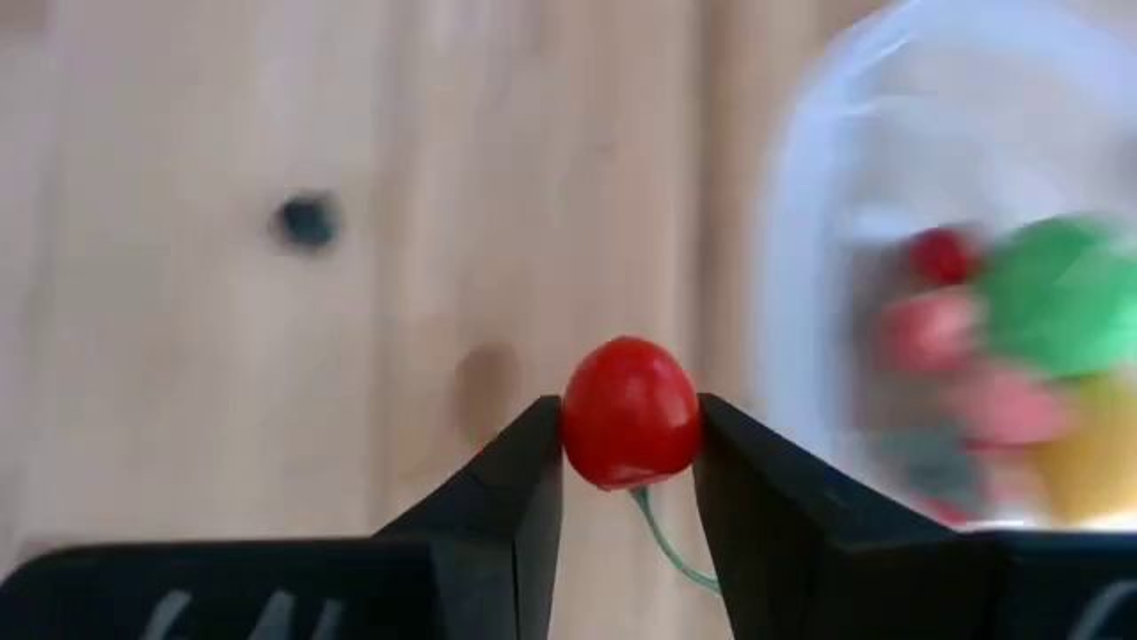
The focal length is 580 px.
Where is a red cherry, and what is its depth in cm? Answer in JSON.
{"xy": [942, 251], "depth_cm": 18.5}
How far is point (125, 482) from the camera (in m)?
0.14
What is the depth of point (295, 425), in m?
0.15
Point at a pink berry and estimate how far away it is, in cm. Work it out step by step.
Pixel: (930, 320)
Edge pixels: (923, 293), (940, 370)
Size in pixels = √((940 - 923)² + (370 - 293)²) = 79 px
Real size ≈ 2.4 cm
Distance = focal length × real size / size in pixels = 580 × 2.4 / 79 = 17.6 cm
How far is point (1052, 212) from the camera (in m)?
0.23
